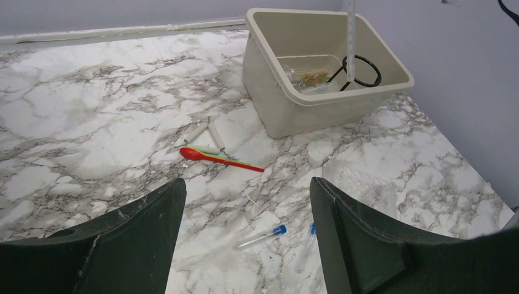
**Horizontal alignment with the red spoon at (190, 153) requires moving which way, left or right?
A. right
B. left**
B

**what's the forward distance to the red spoon from the fingertips along the gripper's pointing direction
A. 123mm
B. 193mm**
B

